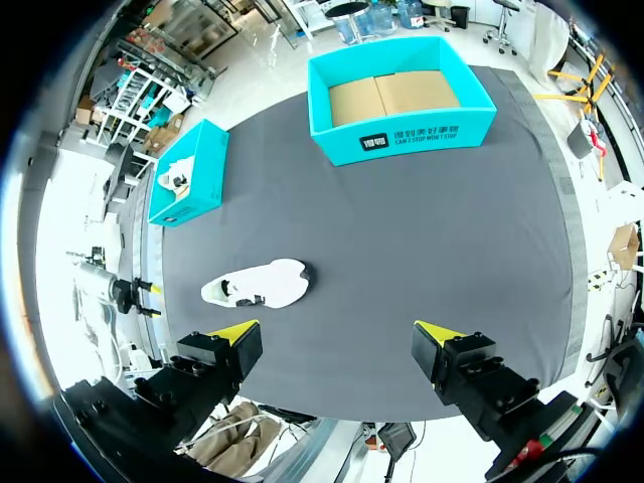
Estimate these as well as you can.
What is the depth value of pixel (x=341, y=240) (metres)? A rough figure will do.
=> About 0.47 metres
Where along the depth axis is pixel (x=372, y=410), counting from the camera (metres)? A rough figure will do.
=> About 0.41 metres
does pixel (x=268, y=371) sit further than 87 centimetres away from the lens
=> No
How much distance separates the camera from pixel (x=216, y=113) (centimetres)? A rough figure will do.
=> About 195 centimetres
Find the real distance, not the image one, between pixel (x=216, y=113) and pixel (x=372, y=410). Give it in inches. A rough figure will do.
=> About 121 inches
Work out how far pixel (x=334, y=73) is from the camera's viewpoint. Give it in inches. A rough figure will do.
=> About 18 inches
